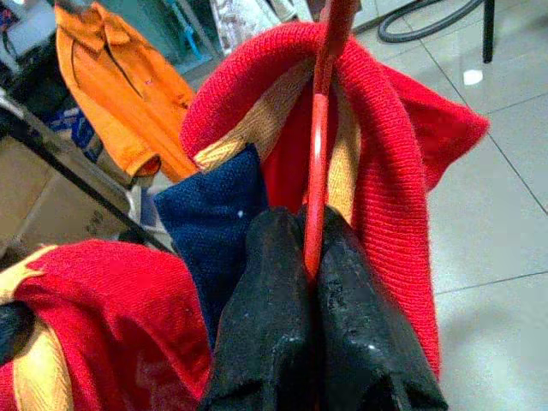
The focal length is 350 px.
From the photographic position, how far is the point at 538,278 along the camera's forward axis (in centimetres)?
73.4

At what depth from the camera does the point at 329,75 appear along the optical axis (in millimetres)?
84

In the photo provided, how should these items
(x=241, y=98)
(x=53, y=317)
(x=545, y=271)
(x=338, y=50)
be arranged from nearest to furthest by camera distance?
(x=338, y=50)
(x=241, y=98)
(x=53, y=317)
(x=545, y=271)

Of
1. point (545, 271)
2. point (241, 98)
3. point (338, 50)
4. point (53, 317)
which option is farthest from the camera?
point (545, 271)

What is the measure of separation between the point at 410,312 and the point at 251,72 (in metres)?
0.07

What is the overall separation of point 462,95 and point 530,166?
1.079 ft

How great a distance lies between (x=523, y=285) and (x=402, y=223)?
2.763 ft

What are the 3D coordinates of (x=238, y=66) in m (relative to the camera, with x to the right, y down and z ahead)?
(-0.010, -0.037, 0.094)

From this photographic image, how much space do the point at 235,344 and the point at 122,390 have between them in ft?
0.52

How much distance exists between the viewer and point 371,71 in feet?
0.28

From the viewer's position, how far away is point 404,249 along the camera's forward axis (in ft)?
0.28

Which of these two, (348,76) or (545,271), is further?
(545,271)

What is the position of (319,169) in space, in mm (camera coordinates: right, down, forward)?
(11, -8, 85)

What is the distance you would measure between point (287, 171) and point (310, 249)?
57 millimetres

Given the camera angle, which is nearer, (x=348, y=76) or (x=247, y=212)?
(x=348, y=76)

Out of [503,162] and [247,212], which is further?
[503,162]

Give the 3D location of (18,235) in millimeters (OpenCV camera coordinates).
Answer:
(-804, 102, 1087)

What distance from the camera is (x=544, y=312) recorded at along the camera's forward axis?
697mm

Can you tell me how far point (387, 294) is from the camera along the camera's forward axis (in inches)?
2.49

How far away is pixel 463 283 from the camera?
790mm

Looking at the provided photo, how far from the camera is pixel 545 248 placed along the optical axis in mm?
757

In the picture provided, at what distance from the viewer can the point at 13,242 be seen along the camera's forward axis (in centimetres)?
107.5

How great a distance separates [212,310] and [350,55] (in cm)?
8.7
